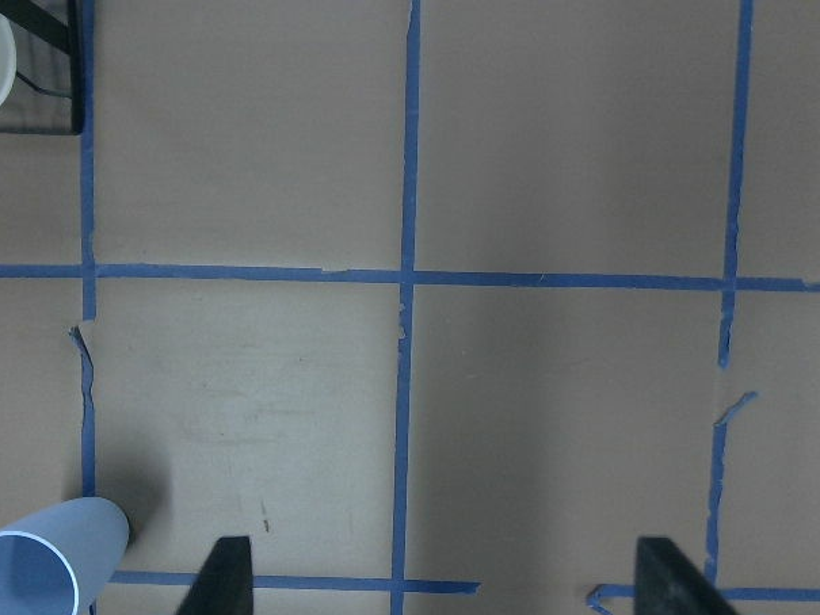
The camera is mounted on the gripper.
Sideways adjustment for the cup seen at column 26, row 581? Measure in centimeters.
=> About 26.7cm left.
Along the direction of approach, how far does the cup seen at column 26, row 581 lie ahead of the tips? Measure in centimeters.
=> 26.3cm forward.
Should the arm shift up or down, in the image from its camera, to be aimed at the cup seen at column 26, row 581?
=> It's down.
